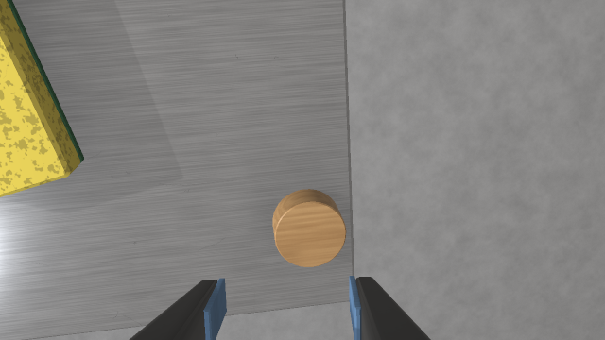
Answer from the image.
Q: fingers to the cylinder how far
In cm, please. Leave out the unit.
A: 15
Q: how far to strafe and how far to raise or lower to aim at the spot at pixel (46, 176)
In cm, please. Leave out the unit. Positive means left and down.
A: [+13, -2]
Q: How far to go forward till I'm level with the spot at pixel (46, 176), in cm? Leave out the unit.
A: 12
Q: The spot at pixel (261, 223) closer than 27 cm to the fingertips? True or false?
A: true
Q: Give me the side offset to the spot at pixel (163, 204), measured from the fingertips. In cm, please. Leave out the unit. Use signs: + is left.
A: +8
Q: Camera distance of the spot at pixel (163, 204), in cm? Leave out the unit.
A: 31
